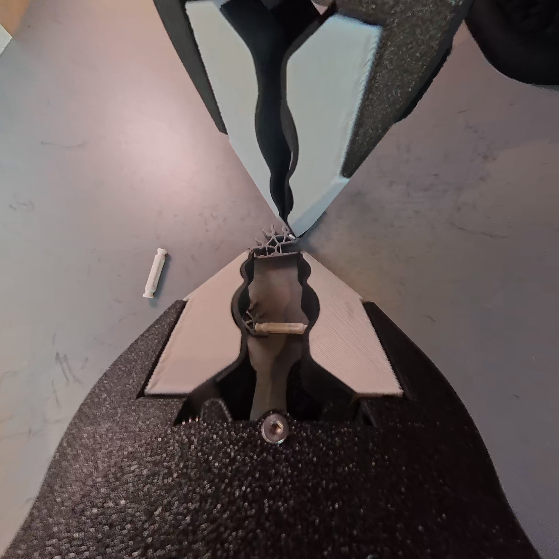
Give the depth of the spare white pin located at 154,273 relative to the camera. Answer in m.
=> 0.152 metres
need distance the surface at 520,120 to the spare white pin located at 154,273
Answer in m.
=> 0.282 metres
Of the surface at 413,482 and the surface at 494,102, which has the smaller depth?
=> the surface at 413,482
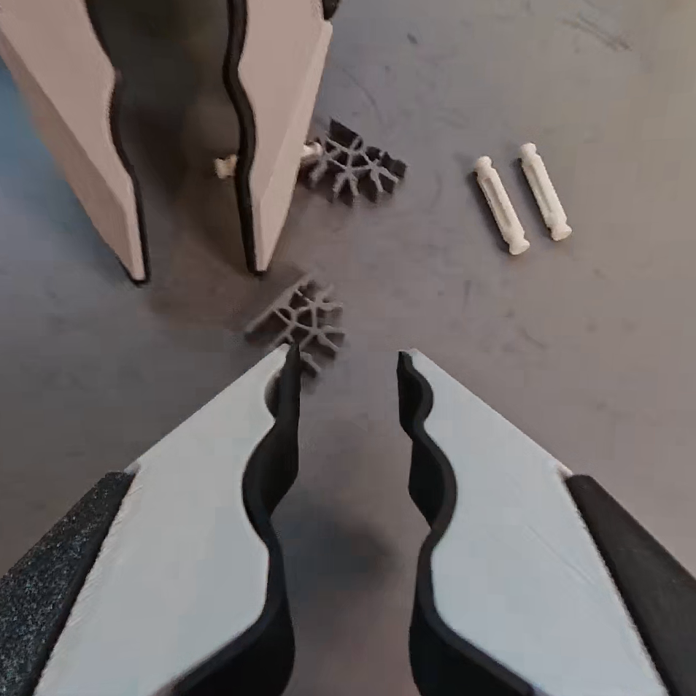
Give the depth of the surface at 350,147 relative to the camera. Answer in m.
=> 0.196 metres
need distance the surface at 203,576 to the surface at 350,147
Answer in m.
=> 0.154 metres
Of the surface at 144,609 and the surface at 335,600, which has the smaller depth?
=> the surface at 144,609
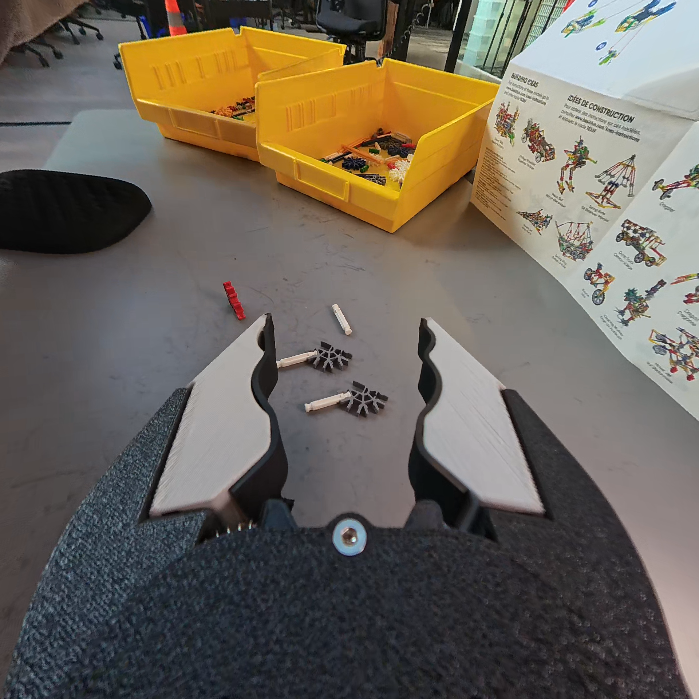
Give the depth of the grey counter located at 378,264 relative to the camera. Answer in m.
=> 0.312 metres
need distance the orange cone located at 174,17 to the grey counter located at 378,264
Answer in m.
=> 2.639 metres
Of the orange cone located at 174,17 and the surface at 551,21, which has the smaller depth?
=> the orange cone located at 174,17
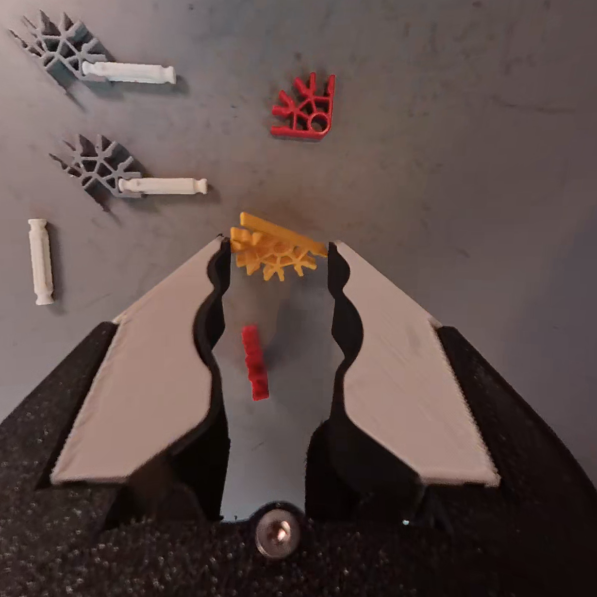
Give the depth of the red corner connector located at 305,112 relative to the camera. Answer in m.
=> 0.157 metres
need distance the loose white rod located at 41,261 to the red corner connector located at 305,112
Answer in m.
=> 0.120 metres
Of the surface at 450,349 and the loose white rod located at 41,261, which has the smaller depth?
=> the surface at 450,349
